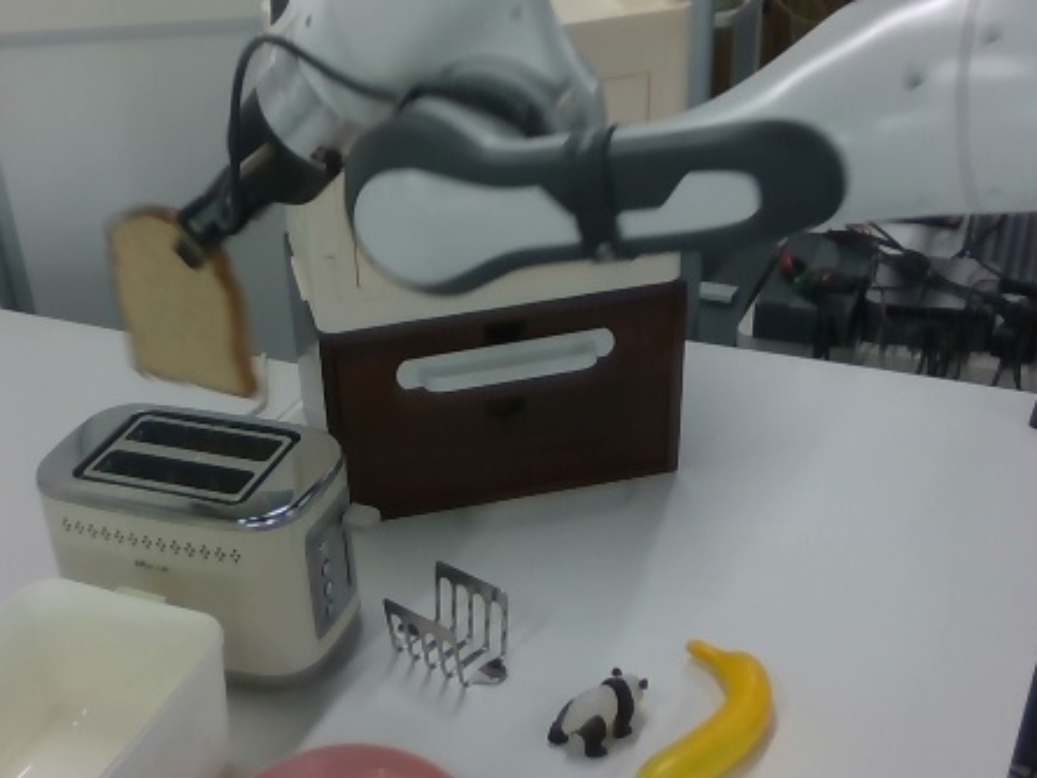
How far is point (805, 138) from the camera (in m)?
0.638
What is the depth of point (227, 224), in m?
0.962
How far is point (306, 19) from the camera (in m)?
0.819
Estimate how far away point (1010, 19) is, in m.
0.611
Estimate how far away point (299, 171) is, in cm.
88.0
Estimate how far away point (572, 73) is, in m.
0.782
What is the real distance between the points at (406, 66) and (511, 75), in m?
0.060
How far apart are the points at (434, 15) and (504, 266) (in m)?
0.140
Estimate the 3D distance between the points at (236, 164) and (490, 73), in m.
0.202
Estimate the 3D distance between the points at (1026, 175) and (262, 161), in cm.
44.3
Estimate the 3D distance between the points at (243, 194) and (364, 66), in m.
0.149
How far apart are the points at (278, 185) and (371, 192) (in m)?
0.175
